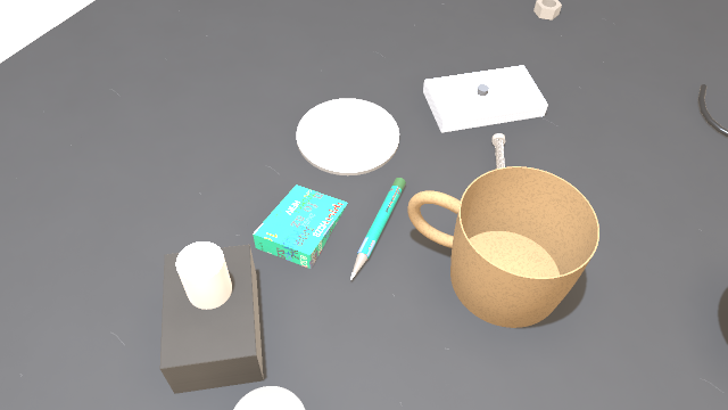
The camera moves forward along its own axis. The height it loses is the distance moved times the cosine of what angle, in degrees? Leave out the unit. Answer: 38
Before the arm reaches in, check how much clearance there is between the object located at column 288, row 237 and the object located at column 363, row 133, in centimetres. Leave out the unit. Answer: 2.5
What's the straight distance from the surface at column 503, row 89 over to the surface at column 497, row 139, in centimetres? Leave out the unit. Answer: 6.5
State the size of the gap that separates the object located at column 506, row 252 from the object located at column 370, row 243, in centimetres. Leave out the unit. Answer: 3.2
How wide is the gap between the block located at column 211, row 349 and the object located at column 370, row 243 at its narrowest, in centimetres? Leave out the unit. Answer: 7.4
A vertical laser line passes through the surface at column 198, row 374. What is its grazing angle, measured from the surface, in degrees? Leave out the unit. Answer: 0
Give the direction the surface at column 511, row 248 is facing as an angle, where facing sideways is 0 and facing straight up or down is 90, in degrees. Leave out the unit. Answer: 90
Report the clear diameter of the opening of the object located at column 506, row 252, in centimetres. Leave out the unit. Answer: 9.7
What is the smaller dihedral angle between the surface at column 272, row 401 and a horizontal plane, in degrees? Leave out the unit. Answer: 0
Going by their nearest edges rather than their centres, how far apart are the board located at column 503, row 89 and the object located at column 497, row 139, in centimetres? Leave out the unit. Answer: 2.1
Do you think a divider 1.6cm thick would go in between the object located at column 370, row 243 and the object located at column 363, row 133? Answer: yep
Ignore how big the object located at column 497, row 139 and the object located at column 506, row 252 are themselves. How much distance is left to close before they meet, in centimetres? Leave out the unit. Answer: 6.4
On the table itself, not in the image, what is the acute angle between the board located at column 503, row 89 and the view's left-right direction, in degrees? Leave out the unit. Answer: 14
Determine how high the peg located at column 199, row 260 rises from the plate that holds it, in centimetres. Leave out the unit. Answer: 3.8
